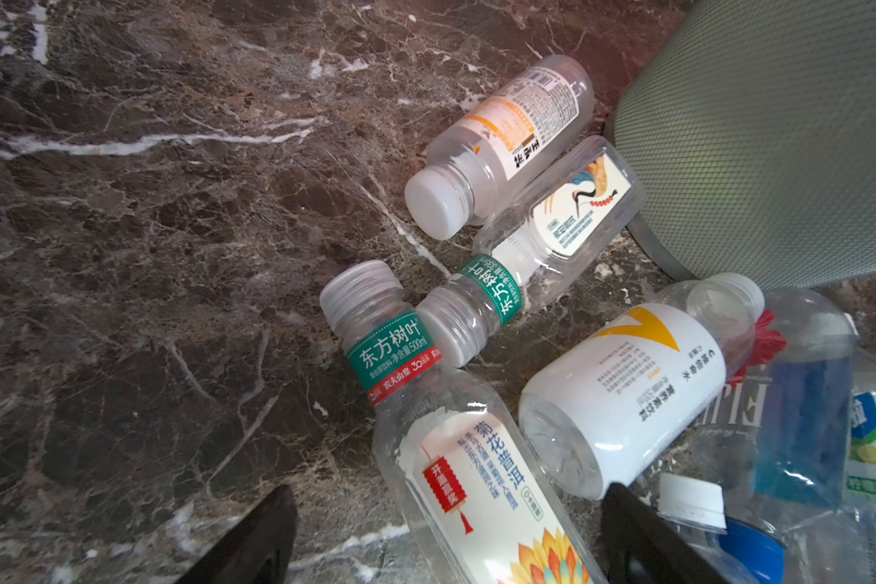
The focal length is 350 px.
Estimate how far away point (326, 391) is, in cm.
19.5
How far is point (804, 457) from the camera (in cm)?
20.2
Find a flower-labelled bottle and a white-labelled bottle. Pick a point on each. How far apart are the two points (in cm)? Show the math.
Flower-labelled bottle: at (485, 515), depth ≈ 14.0 cm
White-labelled bottle: at (510, 137), depth ≈ 20.6 cm
Offset across the image ≈ 17.1 cm
Depth offset = 20.6 - 14.0 = 6.6 cm
Total distance = √(offset across the image² + depth offset²) = √(17.1² + 6.6²) = 18.3 cm
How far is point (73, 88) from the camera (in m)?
0.199
